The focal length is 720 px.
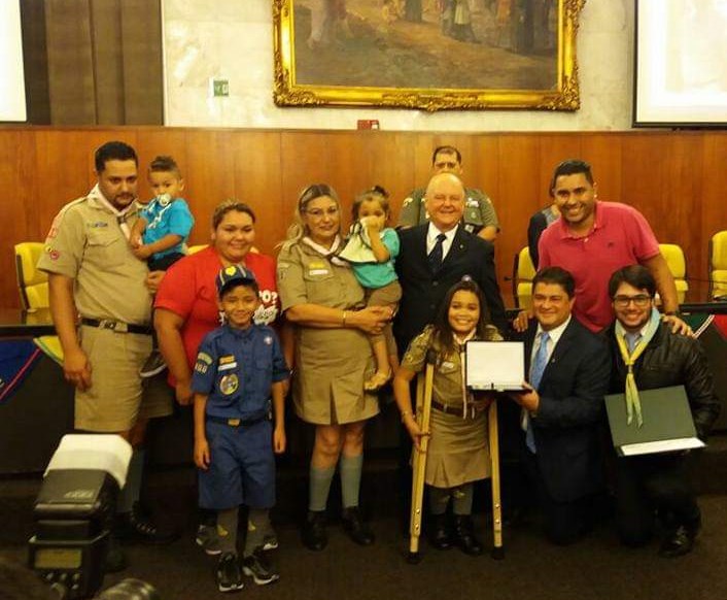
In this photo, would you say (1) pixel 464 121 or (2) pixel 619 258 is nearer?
(2) pixel 619 258

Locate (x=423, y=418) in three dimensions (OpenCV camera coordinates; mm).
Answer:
(234, 458, 2795)

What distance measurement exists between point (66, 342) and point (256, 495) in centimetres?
92

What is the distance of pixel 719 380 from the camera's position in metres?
3.43

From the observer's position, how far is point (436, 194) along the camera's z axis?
9.48ft

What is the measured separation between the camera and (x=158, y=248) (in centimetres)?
282

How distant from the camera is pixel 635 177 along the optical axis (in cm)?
618

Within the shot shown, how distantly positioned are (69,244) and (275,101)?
12.7 feet

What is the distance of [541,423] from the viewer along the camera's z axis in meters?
2.86

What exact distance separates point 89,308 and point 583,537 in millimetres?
2214

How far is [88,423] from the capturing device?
2.76 metres

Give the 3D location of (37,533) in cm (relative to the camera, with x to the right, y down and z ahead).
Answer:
(-42, 30, 92)

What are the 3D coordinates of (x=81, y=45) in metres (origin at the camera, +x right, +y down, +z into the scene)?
(-2.29, -2.06, 5.85)

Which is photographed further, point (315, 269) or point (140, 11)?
point (140, 11)

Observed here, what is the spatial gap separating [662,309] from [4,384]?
2.84 meters

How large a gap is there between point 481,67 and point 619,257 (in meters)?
3.96

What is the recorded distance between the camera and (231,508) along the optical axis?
2646 mm

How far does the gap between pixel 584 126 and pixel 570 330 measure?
174 inches

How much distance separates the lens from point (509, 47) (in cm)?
646

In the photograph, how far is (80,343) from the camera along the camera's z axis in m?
2.79
